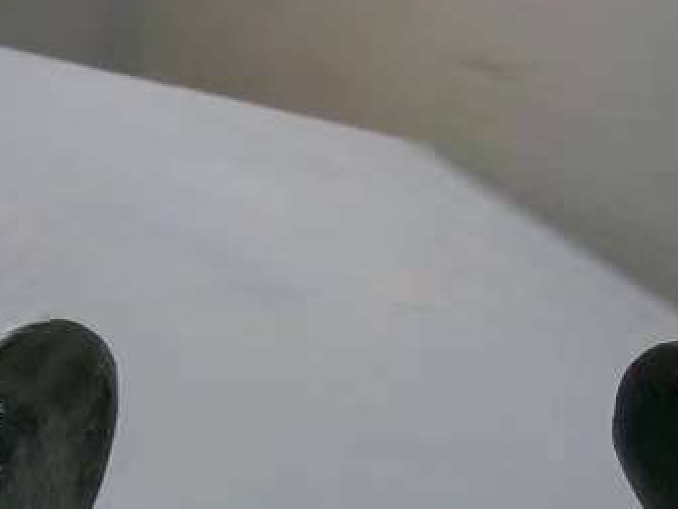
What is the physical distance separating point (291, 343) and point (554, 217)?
695 millimetres

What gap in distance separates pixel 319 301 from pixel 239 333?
7.7 centimetres

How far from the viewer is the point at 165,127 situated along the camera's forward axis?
659mm

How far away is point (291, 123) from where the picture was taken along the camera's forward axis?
853 millimetres

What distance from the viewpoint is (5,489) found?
65mm

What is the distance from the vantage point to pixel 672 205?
90.7 centimetres

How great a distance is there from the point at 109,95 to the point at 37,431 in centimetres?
64.1

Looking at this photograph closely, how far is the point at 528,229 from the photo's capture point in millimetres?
842

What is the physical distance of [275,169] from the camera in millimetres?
684

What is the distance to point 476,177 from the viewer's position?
1.088 metres

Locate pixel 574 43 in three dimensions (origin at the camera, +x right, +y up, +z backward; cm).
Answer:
(28.2, 25.1, -99.9)

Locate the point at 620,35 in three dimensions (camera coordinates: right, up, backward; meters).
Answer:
(0.323, 0.250, -0.959)

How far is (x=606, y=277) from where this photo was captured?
80.2 centimetres

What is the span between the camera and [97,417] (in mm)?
92

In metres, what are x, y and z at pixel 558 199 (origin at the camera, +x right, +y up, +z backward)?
(0.265, 0.065, -1.000)
